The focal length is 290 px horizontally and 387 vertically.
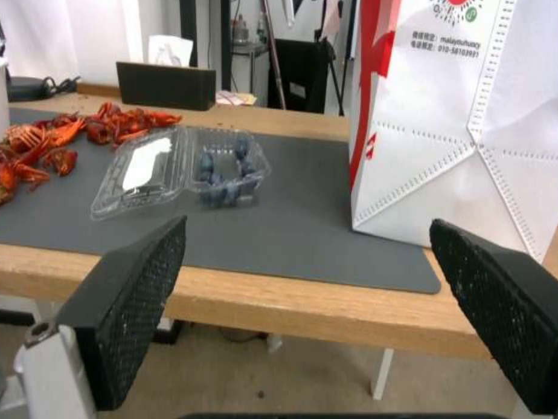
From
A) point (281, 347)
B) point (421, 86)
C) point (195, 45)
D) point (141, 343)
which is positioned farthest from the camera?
point (281, 347)

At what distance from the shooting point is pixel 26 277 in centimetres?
25.7

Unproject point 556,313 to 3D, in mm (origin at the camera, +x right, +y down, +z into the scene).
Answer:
(67, 19, 69)

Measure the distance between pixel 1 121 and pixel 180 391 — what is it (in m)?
0.839

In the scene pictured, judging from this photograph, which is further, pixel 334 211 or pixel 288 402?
pixel 288 402

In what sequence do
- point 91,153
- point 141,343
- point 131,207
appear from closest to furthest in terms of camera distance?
point 141,343 → point 131,207 → point 91,153

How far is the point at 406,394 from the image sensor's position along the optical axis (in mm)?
1118

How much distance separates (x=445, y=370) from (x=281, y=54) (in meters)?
2.270

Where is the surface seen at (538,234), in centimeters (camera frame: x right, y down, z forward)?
(26.3, 1.9, 29.0)

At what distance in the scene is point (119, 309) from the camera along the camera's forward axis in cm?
7.2

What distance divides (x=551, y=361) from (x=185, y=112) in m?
0.773

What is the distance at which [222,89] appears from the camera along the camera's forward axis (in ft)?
4.989

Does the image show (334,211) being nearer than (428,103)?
No

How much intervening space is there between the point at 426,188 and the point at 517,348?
245mm

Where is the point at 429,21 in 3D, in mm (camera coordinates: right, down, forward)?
(134, -125, 258)

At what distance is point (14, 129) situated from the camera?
1.449 ft

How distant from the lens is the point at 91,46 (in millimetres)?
807

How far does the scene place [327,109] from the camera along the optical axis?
2589 mm

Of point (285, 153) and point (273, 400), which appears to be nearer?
point (285, 153)

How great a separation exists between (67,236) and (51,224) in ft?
0.102

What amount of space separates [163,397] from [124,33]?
0.885 meters

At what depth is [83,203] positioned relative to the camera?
0.350 m

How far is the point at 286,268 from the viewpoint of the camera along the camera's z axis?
284mm
